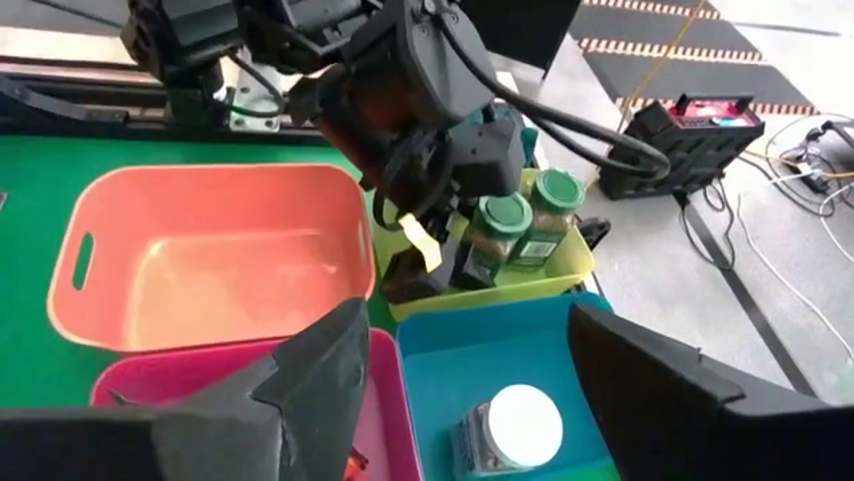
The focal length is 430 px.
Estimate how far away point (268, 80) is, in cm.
49.6
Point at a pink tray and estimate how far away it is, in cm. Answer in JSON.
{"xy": [158, 378], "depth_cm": 28.6}
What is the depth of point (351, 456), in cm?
23.5
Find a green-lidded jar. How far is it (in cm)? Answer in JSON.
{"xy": [555, 198], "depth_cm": 36.3}
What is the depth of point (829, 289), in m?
1.802
